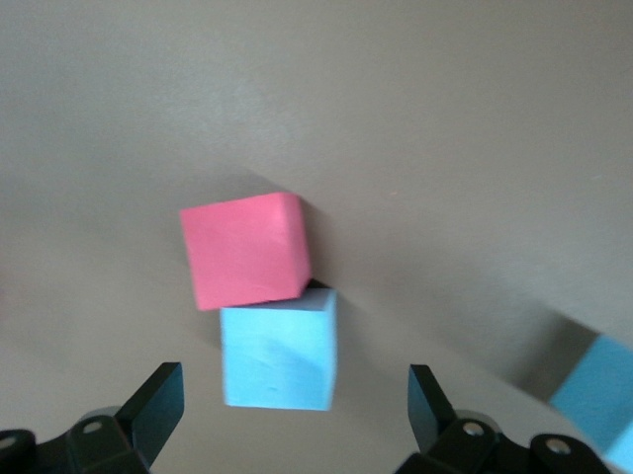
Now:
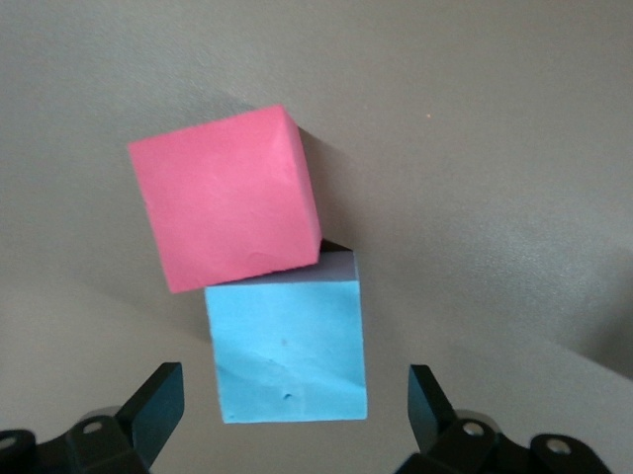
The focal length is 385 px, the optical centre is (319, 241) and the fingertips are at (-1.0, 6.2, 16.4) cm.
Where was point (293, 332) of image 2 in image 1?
[278, 344]
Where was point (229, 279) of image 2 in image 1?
[238, 304]
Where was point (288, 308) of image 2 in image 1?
[276, 327]
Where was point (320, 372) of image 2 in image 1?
[296, 374]
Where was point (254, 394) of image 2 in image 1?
[250, 386]
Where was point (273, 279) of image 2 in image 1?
[267, 306]
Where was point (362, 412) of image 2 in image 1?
[324, 405]
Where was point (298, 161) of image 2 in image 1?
[292, 227]
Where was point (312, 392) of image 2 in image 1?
[289, 388]
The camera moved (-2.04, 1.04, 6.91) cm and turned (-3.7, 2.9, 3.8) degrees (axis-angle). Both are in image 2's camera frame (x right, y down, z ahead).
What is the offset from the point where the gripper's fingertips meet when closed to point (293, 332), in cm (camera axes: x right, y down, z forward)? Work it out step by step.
Match in image 1: (278, 344)
Lens distortion: small
With the camera's turn undone = (278, 344) rotated by (3.7, -2.9, -3.8) degrees = (265, 321)
Parallax in x = 265 − 293 = -28 px
Pixels from centre = 265 − 319 = -54 px
Depth = (focal length × move right − pixels from centre × move ahead) ÷ parallax = (385 × (-2.04) − (-54) × 6.91) ÷ (-28) = (-785.4 − (-373.14)) ÷ (-28) = -412.26 ÷ (-28) = 14.7 cm
Right of the camera = (x − centre x) × depth ÷ focal length = (293 − 319) × 14.7 ÷ 385 = -1.0 cm
Down from the camera = (y − centre y) × depth ÷ focal length = (332 − 241) × 14.7 ÷ 385 = 3.5 cm
From the fingertips = (right, down, depth) − fingertips = (-1.0, 3.5, 14.7) − (-1.0, 6.2, 16.4) = (0.0, -2.7, -1.7) cm
Is that point where the fingertips would close? no
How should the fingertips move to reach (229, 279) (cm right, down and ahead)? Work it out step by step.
Match in image 1: (238, 304)
Lens distortion: small
With the camera's turn undone = (238, 304) rotated by (3.7, -2.9, -3.8) degrees = (222, 285)
Parallax in x = 222 − 229 = -7 px, too small to triangulate
Depth ≈ 14.8 cm
Right of the camera = (x − centre x) × depth ÷ focal length = (229 − 319) × 14.8 ÷ 385 = -3.5 cm
Down from the camera = (y − centre y) × depth ÷ focal length = (279 − 241) × 14.8 ÷ 385 = 1.5 cm
From the fingertips = (right, down, depth) − fingertips = (-3.5, 1.5, 14.8) − (-1.0, 6.2, 16.4) = (-2.5, -4.7, -1.6) cm
Is that point where the fingertips would close? no
